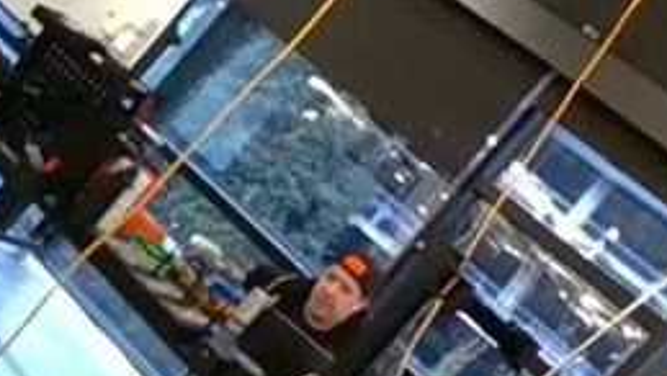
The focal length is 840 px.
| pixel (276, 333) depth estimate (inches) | 93 |
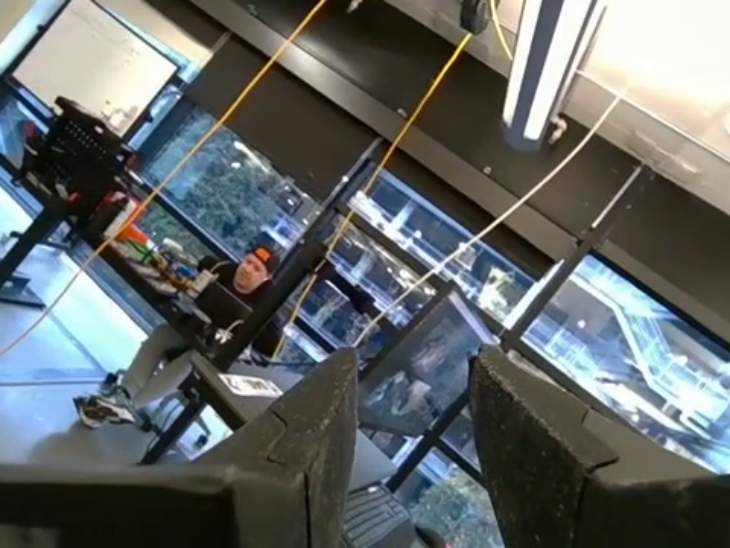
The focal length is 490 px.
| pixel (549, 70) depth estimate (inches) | 71 |
